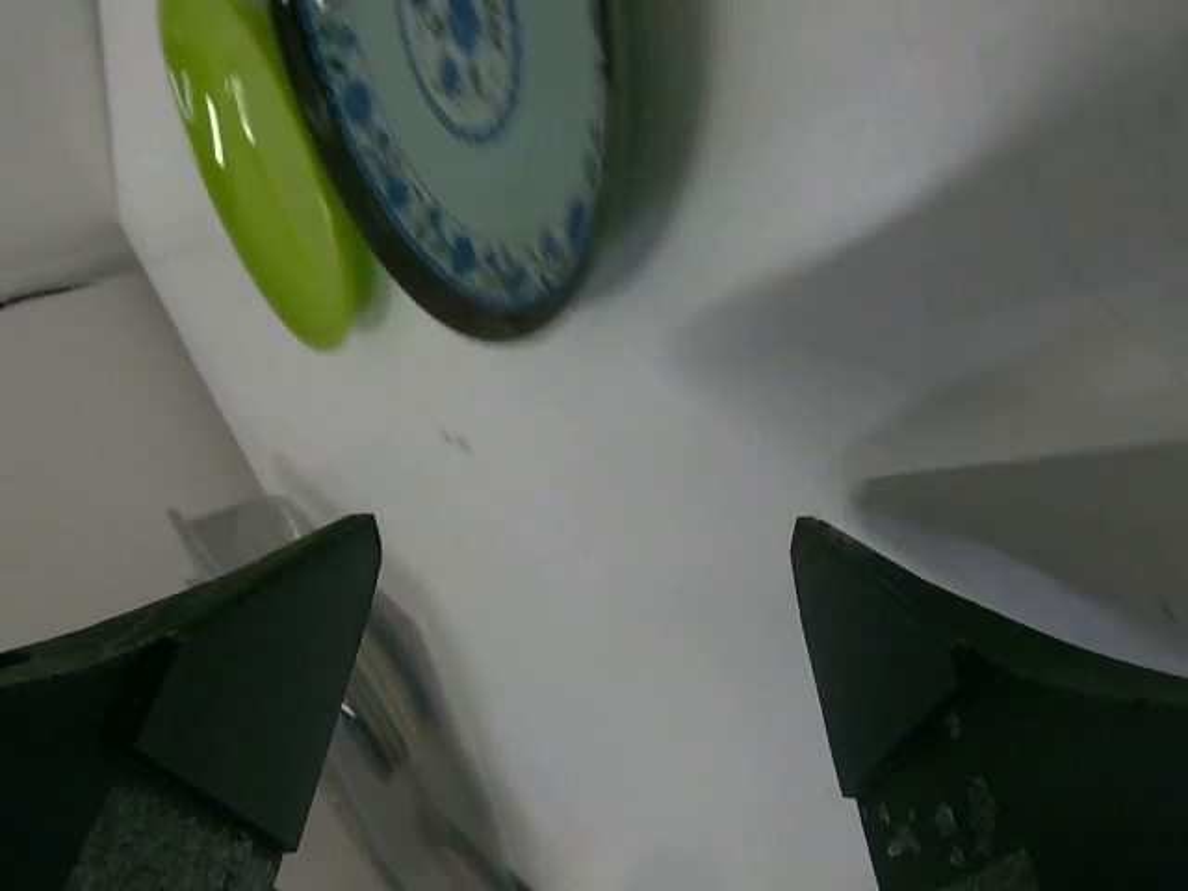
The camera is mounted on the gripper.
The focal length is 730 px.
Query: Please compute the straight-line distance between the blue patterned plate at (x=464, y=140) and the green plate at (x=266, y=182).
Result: 0.173 m
